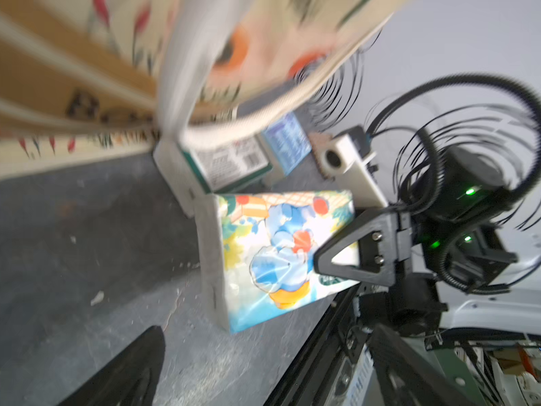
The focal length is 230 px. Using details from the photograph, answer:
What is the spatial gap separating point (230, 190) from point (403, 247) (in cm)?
19.3

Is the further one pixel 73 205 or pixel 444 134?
pixel 444 134

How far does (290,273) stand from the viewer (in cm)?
17.6

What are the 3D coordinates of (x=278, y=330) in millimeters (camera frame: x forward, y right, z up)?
(320, 11, -169)

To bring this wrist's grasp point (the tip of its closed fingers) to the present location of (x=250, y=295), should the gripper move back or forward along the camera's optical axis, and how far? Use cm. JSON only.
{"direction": "forward", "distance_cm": 6.4}

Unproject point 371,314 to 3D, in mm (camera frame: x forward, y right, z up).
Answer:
(427, 190, -198)

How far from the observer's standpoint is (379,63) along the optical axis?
62.1cm

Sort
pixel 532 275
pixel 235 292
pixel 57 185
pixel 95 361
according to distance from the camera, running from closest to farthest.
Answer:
1. pixel 235 292
2. pixel 95 361
3. pixel 57 185
4. pixel 532 275

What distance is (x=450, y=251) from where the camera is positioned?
0.863 feet

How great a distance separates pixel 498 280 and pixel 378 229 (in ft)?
0.701

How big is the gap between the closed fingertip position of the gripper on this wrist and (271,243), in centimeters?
7.7

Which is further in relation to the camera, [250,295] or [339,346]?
[339,346]

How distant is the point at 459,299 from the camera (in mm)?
342

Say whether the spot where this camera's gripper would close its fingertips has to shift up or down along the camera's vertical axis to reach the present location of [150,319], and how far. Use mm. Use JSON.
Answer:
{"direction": "down", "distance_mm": 56}

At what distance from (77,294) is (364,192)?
27.7cm

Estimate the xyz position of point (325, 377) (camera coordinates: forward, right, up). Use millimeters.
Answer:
(345, 83, -250)

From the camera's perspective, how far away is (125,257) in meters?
0.226

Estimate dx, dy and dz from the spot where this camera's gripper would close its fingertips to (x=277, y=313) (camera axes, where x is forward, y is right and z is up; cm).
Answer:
(7.4, 0.6, -2.6)

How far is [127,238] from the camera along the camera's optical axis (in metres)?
0.234

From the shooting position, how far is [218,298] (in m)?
0.157

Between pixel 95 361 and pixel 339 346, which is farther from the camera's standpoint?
pixel 339 346

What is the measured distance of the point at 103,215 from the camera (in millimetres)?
226

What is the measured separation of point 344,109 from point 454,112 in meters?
0.270

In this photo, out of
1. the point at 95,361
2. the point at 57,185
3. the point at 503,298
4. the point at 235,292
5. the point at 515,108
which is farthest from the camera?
the point at 515,108

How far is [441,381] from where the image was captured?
0.209 feet

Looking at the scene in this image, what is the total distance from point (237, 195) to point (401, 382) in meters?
0.124

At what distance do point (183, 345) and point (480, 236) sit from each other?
0.357 m
